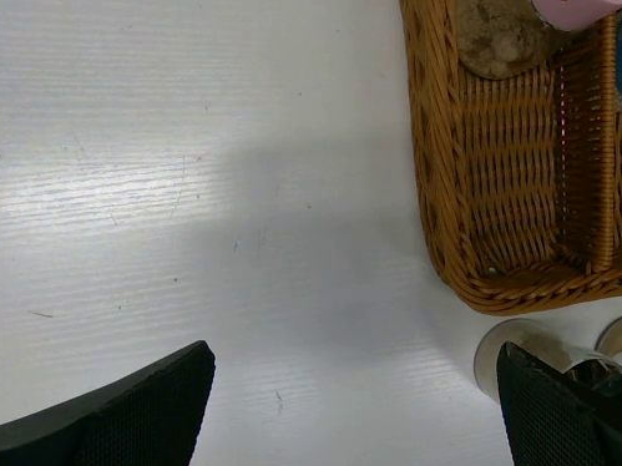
Distance from the fingertips to the wicker tray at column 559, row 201: 241 mm.
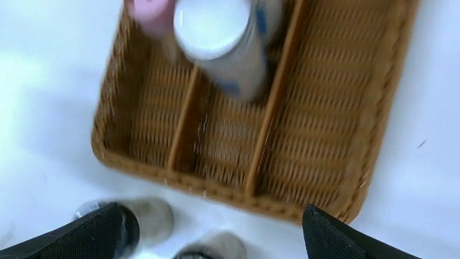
Distance from the fingertips to the wicker tray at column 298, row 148: 224 mm.
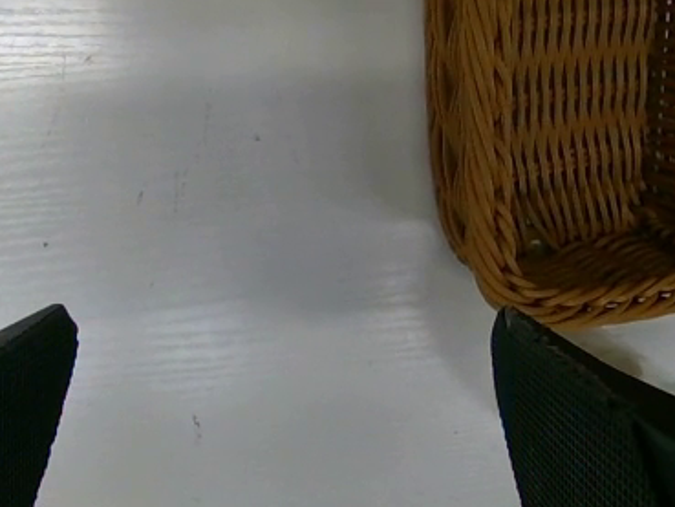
Distance from the fingertips to the wicker tray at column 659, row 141: 226 mm.
